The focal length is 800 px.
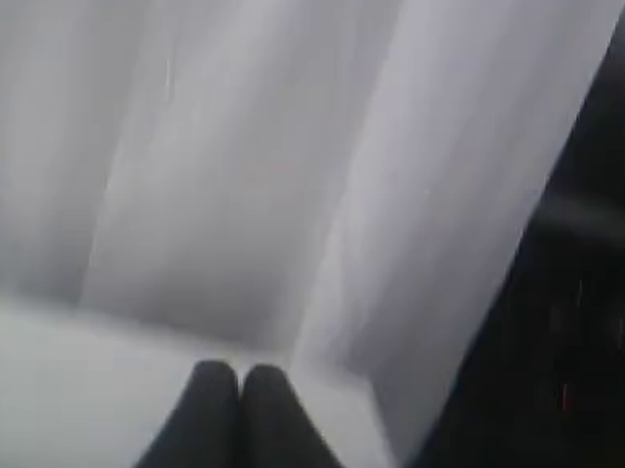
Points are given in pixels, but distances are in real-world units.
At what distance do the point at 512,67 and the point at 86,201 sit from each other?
1.433ft

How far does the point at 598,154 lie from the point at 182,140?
1077mm

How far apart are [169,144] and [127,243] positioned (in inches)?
4.54

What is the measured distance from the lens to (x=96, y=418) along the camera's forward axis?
647mm

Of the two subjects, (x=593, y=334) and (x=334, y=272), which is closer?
(x=334, y=272)

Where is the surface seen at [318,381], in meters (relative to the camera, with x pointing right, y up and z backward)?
(0.005, -0.149, -0.819)

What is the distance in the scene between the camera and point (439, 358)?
899 mm

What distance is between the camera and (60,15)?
711 mm

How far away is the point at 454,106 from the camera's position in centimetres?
79.4

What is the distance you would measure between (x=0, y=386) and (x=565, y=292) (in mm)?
1828

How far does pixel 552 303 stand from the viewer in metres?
2.231

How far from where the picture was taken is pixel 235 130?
2.519 ft

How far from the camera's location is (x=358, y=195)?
813 mm

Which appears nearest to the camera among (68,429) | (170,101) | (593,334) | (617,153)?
(68,429)

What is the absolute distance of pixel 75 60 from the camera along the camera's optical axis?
728mm

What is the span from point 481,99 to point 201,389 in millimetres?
730

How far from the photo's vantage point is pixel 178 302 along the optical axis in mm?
837

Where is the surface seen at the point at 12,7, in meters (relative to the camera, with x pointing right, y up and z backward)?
(-0.274, 0.207, -0.705)

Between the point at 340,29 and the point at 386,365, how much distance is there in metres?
0.370

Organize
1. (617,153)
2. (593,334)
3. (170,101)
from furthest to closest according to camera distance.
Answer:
(593,334), (617,153), (170,101)

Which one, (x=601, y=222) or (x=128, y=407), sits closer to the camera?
(x=128, y=407)

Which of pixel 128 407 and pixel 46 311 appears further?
pixel 46 311

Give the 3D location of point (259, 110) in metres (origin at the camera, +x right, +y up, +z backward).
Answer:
(-0.051, 0.119, -0.765)
